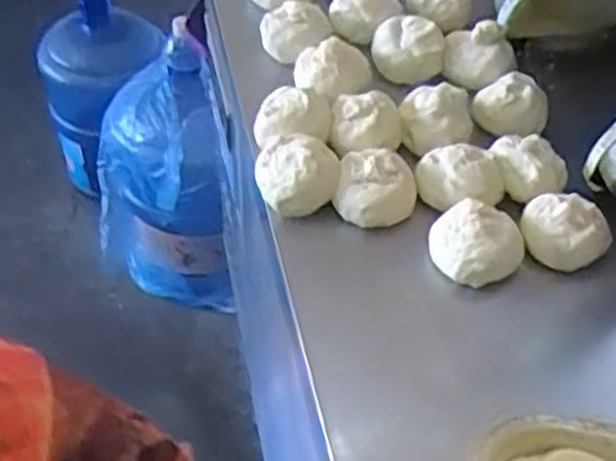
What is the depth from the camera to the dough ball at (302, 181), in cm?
69.2
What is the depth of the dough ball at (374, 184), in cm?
69.3
